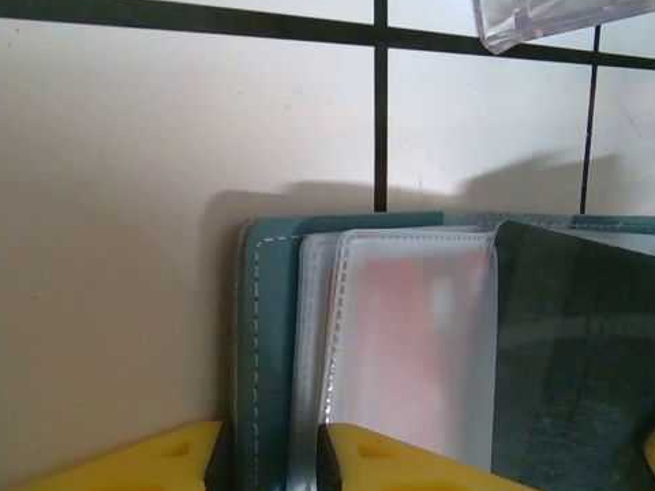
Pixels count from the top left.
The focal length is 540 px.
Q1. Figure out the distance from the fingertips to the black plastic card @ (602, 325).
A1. About 8.0 centimeters straight-line.

